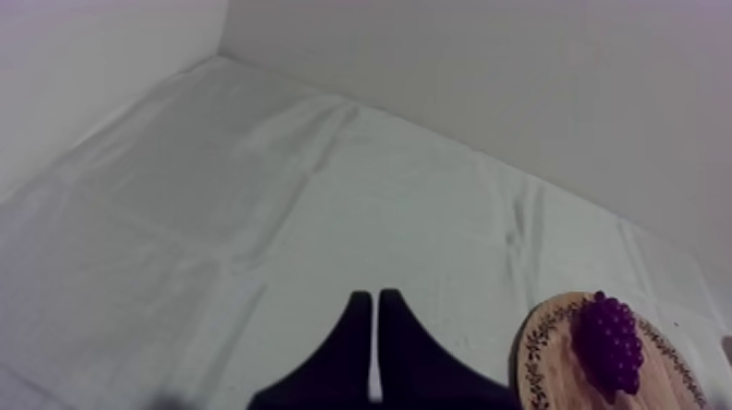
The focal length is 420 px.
(1) At which pixel can you see the grapes, and how far away, in cm?
Solution: (610,342), 34.6 centimeters
(2) what's the real distance pixel (627,323) to the board at (557,350)
Report lengths in cm.
Solution: 8.8
